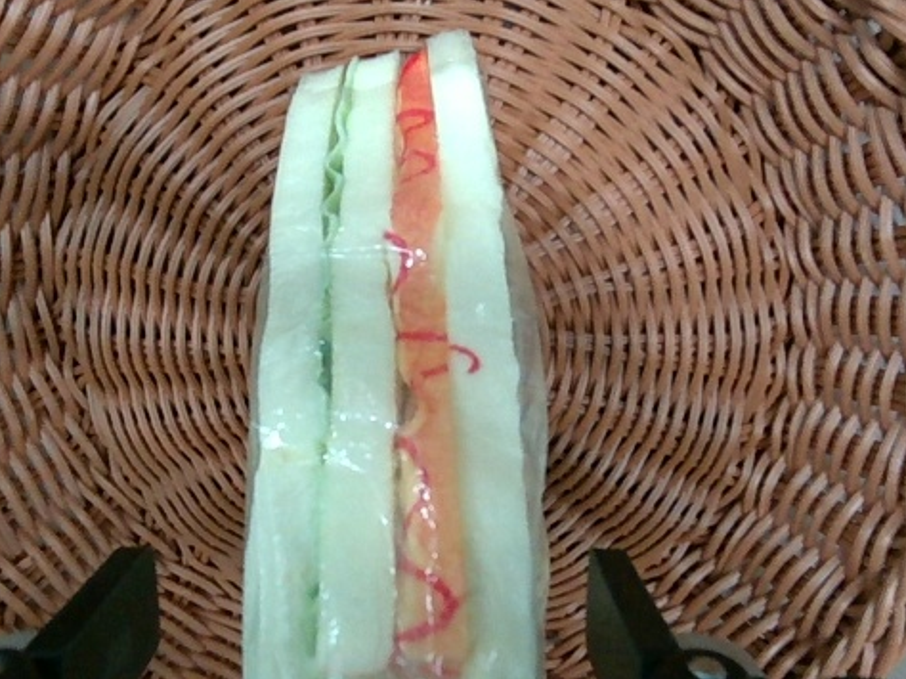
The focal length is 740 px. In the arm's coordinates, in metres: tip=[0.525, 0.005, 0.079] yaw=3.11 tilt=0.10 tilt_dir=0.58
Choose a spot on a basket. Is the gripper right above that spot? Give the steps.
Basket: pixel (734, 240)
Spot straight below the gripper: (378, 561)
Error right in the picture ~ 0.090 m
Error up in the picture ~ 0.064 m
Picture right, in the arm's axes = (cos(yaw), sin(yaw)) = (cos(3.11), sin(3.11)) = (-1.000, 0.032)
Picture up, in the arm's axes = (-sin(yaw), cos(yaw)) = (-0.032, -1.000)
Move = error right * picture right + error up * picture up = 0.090 * (-1.000, 0.032) + 0.064 * (-0.032, -1.000) = (-0.092, -0.061) m
Goal = tip + move = (0.525, 0.005) + (-0.092, -0.061) = (0.433, -0.056) m
Distance to move = sqrt((-0.092)**2 + (-0.061)**2) = 0.110 m
Lined up (within 0.02 m)? 0.110 >= 0.02, so no
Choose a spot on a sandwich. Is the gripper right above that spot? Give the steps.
Sandwich: pixel (390, 427)
Spot straight below the gripper: (378, 561)
Error right in the picture ~ 0.007 m
Error up in the picture ~ 0.042 m
Picture right, in the arm's axes = (cos(yaw), sin(yaw)) = (cos(3.11), sin(3.11)) = (-1.000, 0.032)
Picture up, in the arm's axes = (-sin(yaw), cos(yaw)) = (-0.032, -1.000)
Move = error right * picture right + error up * picture up = 0.007 * (-1.000, 0.032) + 0.042 * (-0.032, -1.000) = (-0.008, -0.042) m
Goal = tip + move = (0.525, 0.005) + (-0.008, -0.042) = (0.517, -0.037) m
Distance to move = sqrt((-0.008)**2 + (-0.042)**2) = 0.043 m
Lined up (within 0.02 m)? 0.043 >= 0.02, so no
